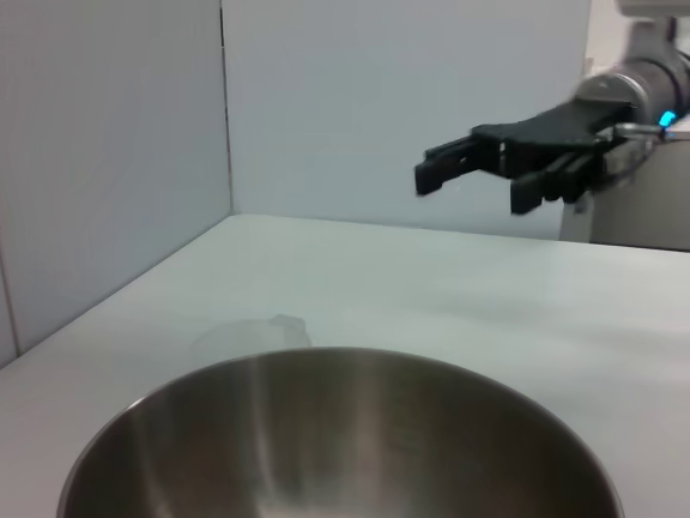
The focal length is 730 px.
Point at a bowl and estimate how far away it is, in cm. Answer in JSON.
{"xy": [254, 453], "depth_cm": 38.9}
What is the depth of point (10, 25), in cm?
52.0
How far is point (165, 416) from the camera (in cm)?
35.9
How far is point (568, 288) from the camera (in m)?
0.681
